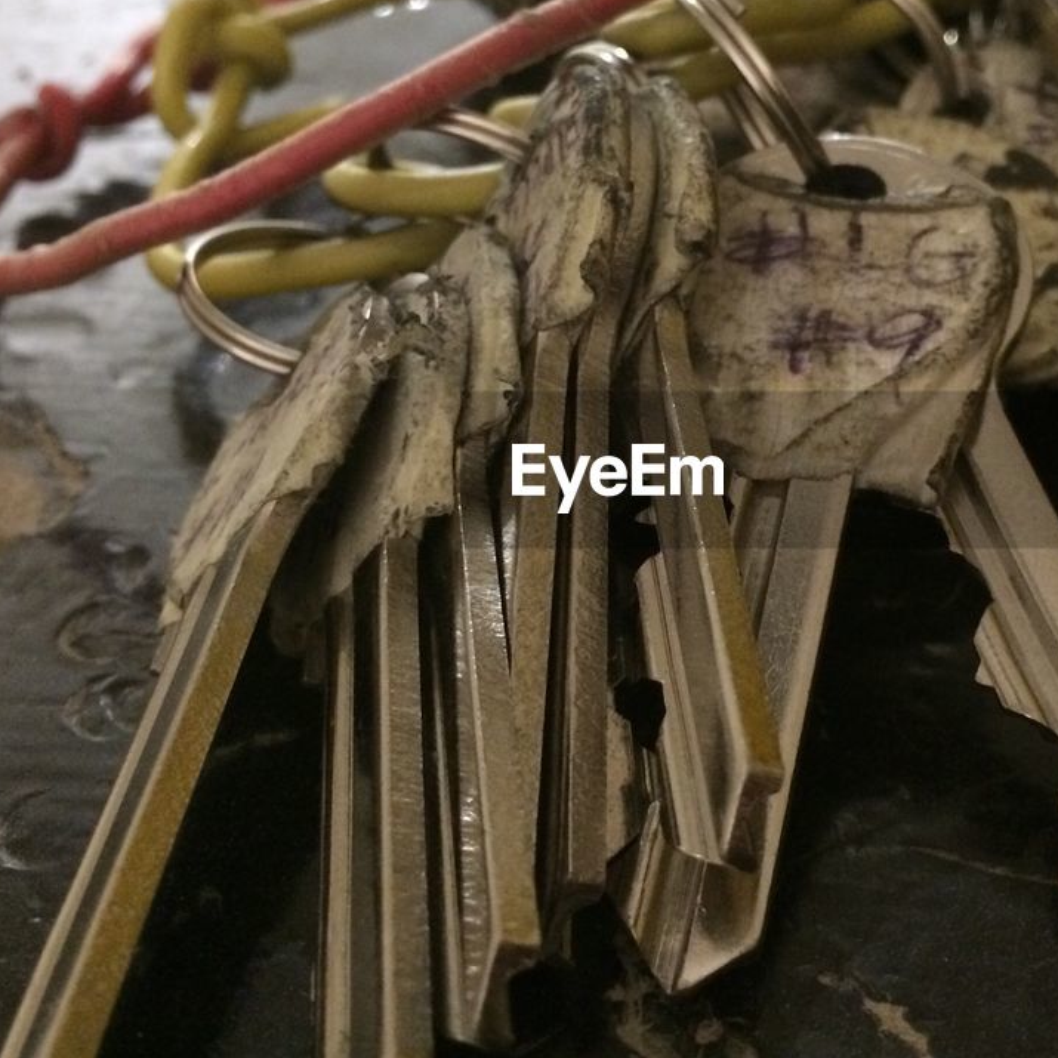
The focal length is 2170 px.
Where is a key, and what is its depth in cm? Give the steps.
Pixel: (568, 419)
Opposite edges: (554, 941), (583, 62)
Size in the image = √((583 - 554)² + (941 - 62)²) = 879 px
True size ≈ 5.5 cm
Distance = focal length · true size / size in the image = 2170 · 5.5 / 879 = 13.6 cm
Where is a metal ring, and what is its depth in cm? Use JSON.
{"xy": [750, 67], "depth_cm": 15.4}
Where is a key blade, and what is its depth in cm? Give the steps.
Pixel: (579, 660)
Opposite edges: (561, 940), (595, 314)
Size in the image = √((595 - 561)² + (940 - 314)²) = 627 px
True size ≈ 3.6 cm
Distance = focal length · true size / size in the image = 2170 · 3.6 / 627 = 12.5 cm
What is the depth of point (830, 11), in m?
0.17
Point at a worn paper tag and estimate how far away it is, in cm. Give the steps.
Pixel: (386, 457)
Opposite edges: (292, 651), (459, 287)
Size in the image = √((459 - 292)² + (651 - 287)²) = 400 px
True size ≈ 2.5 cm
Distance = focal length · true size / size in the image = 2170 · 2.5 / 400 = 13.6 cm
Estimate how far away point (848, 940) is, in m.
0.13
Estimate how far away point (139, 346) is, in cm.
17.8
